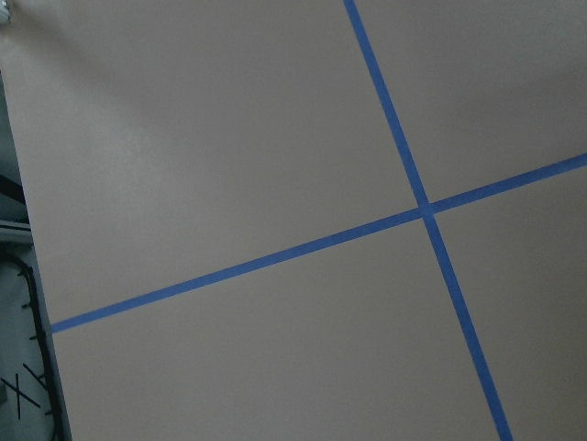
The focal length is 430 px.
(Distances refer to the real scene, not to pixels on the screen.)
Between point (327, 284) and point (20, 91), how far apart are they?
1.358 feet

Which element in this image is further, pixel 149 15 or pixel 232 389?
pixel 149 15

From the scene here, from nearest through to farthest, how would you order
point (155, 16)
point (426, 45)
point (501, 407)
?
point (501, 407) < point (426, 45) < point (155, 16)

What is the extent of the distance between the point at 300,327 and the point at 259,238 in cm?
9.2

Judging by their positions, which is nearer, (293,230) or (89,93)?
(293,230)

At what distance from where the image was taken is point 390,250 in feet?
1.27

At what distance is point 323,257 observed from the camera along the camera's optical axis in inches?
15.66

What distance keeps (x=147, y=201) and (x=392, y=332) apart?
0.897 ft

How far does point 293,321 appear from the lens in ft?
1.30

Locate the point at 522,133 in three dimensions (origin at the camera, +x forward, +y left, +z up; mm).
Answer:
(375, -201, 79)

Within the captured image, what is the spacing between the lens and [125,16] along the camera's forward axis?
47.1cm

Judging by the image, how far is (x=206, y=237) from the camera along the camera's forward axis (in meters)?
0.42

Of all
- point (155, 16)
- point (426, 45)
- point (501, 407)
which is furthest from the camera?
point (155, 16)

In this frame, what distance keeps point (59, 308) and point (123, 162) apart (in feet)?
0.55

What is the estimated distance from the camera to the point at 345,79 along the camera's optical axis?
41.2cm

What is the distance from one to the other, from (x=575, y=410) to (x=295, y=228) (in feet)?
0.91

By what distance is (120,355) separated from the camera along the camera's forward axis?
0.43 meters

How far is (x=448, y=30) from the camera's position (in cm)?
39.8

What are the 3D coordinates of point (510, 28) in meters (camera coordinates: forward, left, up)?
(0.387, -0.197, 0.176)

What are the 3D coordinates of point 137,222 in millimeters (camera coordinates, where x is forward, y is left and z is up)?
(440, 162, 0)

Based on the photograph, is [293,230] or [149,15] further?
[149,15]

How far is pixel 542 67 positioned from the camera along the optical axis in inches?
14.86

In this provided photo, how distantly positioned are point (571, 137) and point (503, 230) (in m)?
0.10
